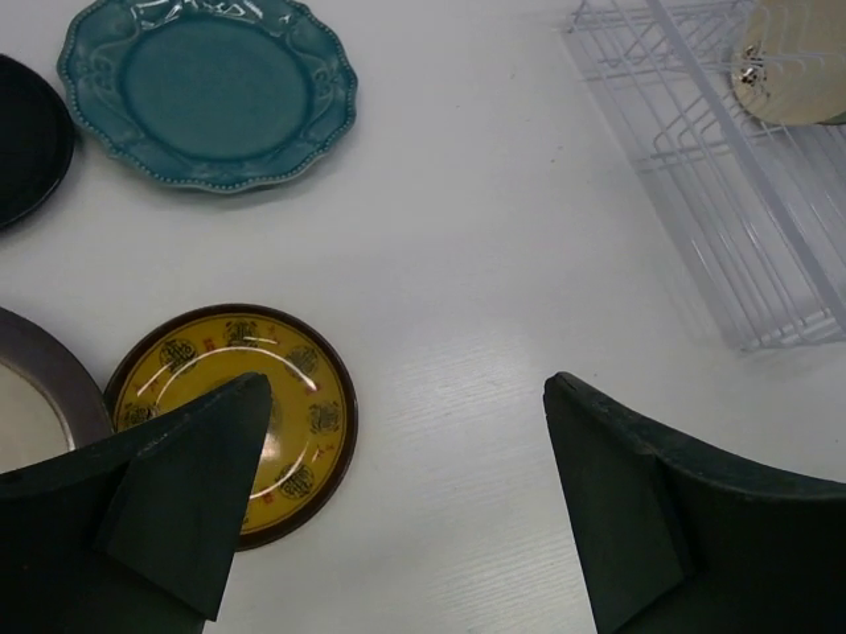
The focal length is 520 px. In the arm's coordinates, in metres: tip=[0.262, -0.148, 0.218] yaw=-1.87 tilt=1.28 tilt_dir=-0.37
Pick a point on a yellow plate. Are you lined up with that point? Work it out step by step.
Yellow plate: pixel (213, 344)
Going straight down, the gripper lands at: (340, 463)
Error right in the picture ≈ -0.085 m
Error up in the picture ≈ 0.070 m
Picture right, in the arm's axes = (cos(yaw), sin(yaw)) = (cos(-1.87), sin(-1.87)) = (-0.295, -0.956)
Picture up, in the arm's axes = (-sin(yaw), cos(yaw)) = (0.956, -0.295)
Move = error right × picture right + error up × picture up = -0.085 × (-0.295, -0.956) + 0.070 × (0.956, -0.295) = (0.092, 0.061) m
New position = tip + move = (0.262, -0.148) + (0.092, 0.061) = (0.354, -0.087) m
Distance to move = √(0.092² + 0.061²) = 0.110 m
Lined up (within 0.02 m)? 0.110 ≥ 0.02, so no
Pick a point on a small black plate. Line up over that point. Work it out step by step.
Small black plate: pixel (36, 126)
Going straight down, the gripper lands at: (340, 463)
Error right in the picture ≈ -0.215 m
Error up in the picture ≈ 0.208 m
Picture right, in the arm's axes = (cos(yaw), sin(yaw)) = (cos(-1.87), sin(-1.87)) = (-0.295, -0.956)
Picture up, in the arm's axes = (-sin(yaw), cos(yaw)) = (0.956, -0.295)
Move = error right × picture right + error up × picture up = -0.215 × (-0.295, -0.956) + 0.208 × (0.956, -0.295) = (0.262, 0.144) m
New position = tip + move = (0.262, -0.148) + (0.262, 0.144) = (0.524, -0.004) m
Distance to move = √(0.262² + 0.144²) = 0.299 m
Lined up before moving (within 0.02 m)? 0.299 ≥ 0.02, so no
